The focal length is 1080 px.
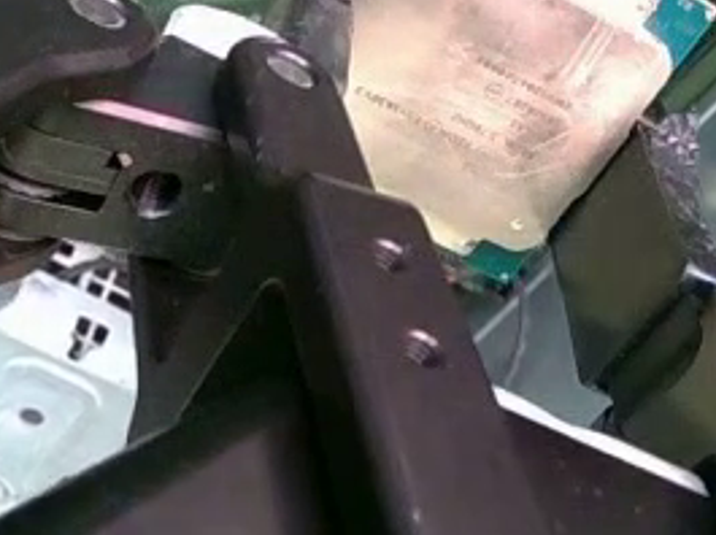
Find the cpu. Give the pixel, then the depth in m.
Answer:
(520, 106), 0.143 m

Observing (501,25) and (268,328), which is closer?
(268,328)

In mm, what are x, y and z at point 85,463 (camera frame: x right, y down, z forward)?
(-72, 52, 293)

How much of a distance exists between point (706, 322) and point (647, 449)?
0.017 meters

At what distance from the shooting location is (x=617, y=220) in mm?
144

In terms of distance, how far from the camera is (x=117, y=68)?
98 mm

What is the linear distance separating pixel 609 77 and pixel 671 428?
0.050 metres

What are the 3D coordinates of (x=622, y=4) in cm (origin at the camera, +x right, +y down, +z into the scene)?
(3.5, -3.5, 13.8)

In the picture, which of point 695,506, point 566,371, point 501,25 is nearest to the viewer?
point 695,506

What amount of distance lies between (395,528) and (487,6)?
8.6cm

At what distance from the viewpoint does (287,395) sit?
0.079 metres

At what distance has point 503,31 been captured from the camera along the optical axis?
13.7cm

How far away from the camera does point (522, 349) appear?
1.070 feet

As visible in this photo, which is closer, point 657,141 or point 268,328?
point 268,328

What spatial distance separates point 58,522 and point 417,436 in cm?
2.3

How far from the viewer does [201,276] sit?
111mm

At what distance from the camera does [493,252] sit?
0.160m

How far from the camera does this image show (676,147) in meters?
0.148
